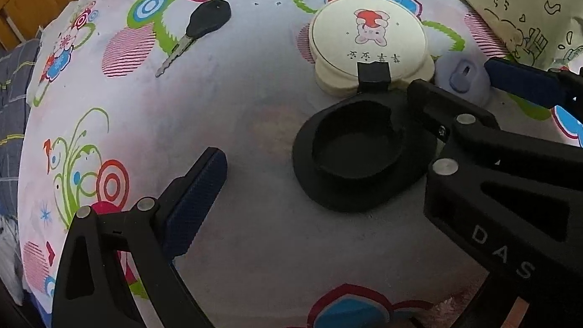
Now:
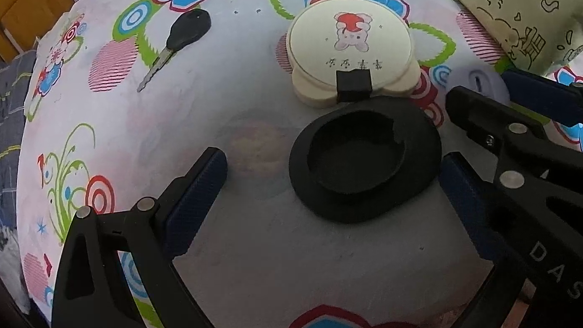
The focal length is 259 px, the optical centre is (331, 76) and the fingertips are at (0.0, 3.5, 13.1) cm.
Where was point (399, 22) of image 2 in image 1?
[414, 20]
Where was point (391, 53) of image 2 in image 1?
[408, 49]
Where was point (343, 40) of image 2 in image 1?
[363, 35]
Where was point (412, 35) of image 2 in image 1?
[426, 32]
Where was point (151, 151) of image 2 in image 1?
[169, 135]
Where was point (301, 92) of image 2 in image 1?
[324, 80]
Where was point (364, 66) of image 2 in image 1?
[383, 60]
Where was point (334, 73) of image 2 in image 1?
[355, 65]
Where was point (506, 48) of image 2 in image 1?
[510, 47]
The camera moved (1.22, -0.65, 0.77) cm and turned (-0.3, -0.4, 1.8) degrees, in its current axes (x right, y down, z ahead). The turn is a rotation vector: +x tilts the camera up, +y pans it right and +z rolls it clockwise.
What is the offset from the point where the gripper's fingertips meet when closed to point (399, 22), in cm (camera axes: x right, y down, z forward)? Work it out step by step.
Match in image 1: (414, 20)
Lens distortion: too large to triangulate
Depth ≈ 15.3 cm
Right of the camera ≈ 4.2 cm
Down from the camera ≈ -3.3 cm
From the fingertips = (right, down, depth) - fingertips = (4.2, -3.3, 15.3) - (0.0, 3.5, 13.1) = (4.2, -6.8, 2.2) cm
Would the fingertips close on that exact spot? no
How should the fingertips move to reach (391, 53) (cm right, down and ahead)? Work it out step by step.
Match in image 1: (408, 49)
Lens distortion: too large to triangulate
Depth ≈ 14.0 cm
Right of the camera = (x - centre x) × depth / focal length = (391 - 331) × 14.0 / 259 = 3.2 cm
Down from the camera = (y - centre y) × depth / focal length = (53 - 76) × 14.0 / 259 = -1.2 cm
From the fingertips = (right, down, depth) - fingertips = (3.2, -1.2, 14.0) - (0.0, 3.5, 13.1) = (3.2, -4.7, 0.9) cm
Would the fingertips close on that exact spot? no
